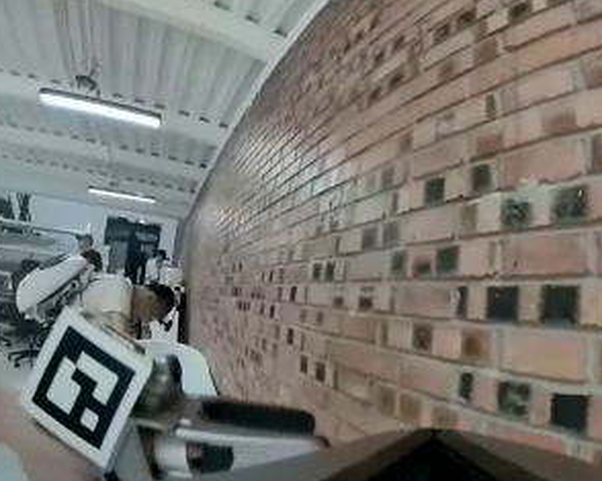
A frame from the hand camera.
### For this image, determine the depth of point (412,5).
67.5cm, roughly.

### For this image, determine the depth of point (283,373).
94.2cm, roughly.

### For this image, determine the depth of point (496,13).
41.7cm, roughly.

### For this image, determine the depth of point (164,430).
17.3cm, roughly.

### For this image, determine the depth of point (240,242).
170.2cm, roughly.

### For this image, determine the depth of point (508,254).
32.3cm, roughly.

